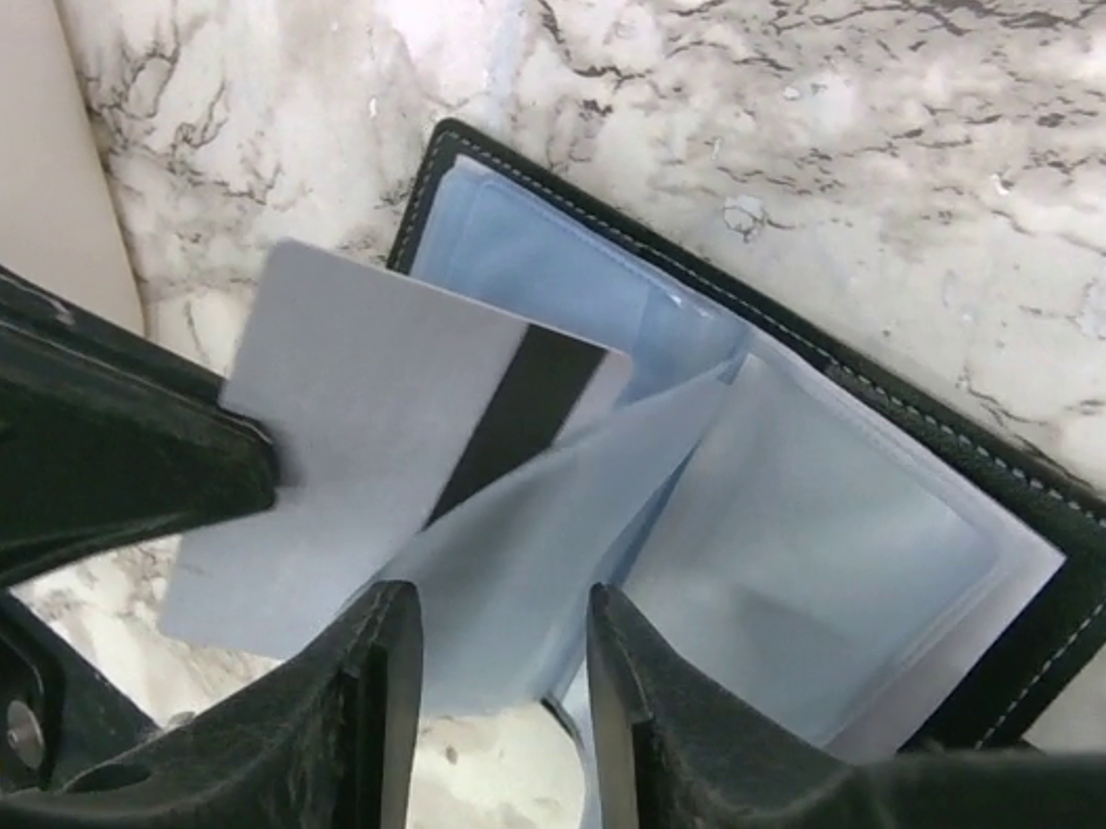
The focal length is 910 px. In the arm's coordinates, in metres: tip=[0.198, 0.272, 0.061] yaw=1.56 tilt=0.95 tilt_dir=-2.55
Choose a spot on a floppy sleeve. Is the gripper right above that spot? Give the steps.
Floppy sleeve: at (541, 545)
Spot straight below the gripper: (630, 559)
Gap right in the picture ~ -0.006 m
Gap up in the picture ~ 0.006 m
Picture right, in the arm's axes = (cos(yaw), sin(yaw)) = (cos(1.56), sin(1.56)) = (0.011, 1.000)
Picture up, in the arm's axes = (-sin(yaw), cos(yaw)) = (-1.000, 0.011)
Move = gap right * picture right + gap up * picture up = -0.006 * (0.011, 1.000) + 0.006 * (-1.000, 0.011) = (-0.006, -0.006) m
Target = tip + move = (0.198, 0.272) + (-0.006, -0.006) = (0.192, 0.266) m
Length of the move = sqrt((-0.006)**2 + (-0.006)**2) = 0.008 m
Lined up (within 0.02 m)? 0.008 < 0.02, so yes
